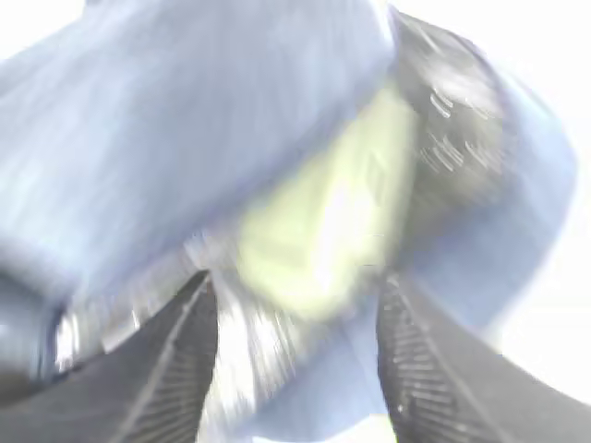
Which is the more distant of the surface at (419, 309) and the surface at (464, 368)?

surface at (419, 309)

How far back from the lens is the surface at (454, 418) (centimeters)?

6.6

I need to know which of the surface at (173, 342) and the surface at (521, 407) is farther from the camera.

surface at (173, 342)

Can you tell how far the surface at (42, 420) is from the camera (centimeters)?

6.1

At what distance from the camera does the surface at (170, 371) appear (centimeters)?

8.3

